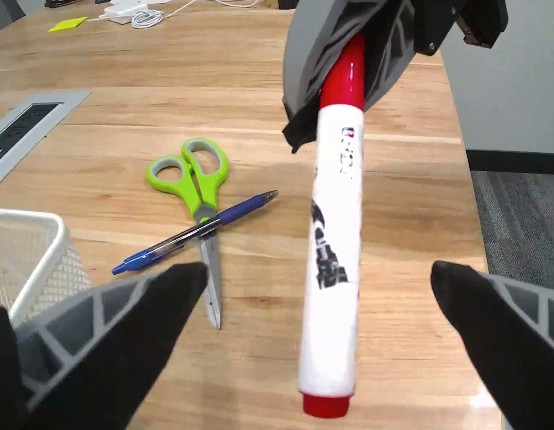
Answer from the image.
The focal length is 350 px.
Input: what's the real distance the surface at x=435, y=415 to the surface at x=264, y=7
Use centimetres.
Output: 79.9 cm.
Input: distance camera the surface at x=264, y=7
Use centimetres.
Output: 73.0 cm.
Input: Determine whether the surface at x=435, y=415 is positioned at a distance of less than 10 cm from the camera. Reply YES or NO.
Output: NO.
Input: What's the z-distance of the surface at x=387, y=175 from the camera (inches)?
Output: 12.8 in.
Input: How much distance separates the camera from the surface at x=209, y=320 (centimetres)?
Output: 24.7 cm.
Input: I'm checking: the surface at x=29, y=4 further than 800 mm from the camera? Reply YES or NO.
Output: YES.
